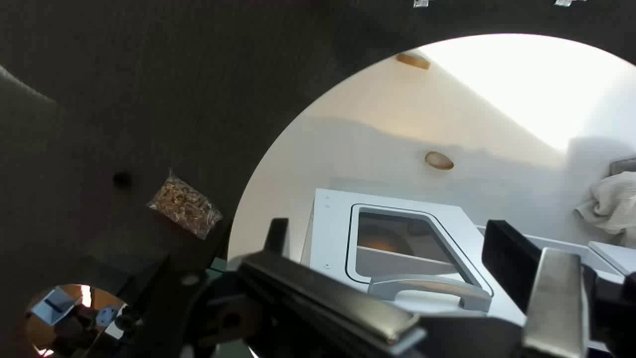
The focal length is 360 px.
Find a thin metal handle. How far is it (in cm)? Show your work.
Location: (385, 285)
Edge pixels: (369, 282), (491, 297)
Size in pixels = √((491 − 369)² + (297 − 282)²) = 123 px
Real size ≈ 12.5 cm
Depth = focal length × real size ÷ size in pixels = 360 × 12.5 ÷ 123 = 36.6 cm
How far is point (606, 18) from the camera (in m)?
0.674
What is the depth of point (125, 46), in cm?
127.5
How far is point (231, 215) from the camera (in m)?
1.503
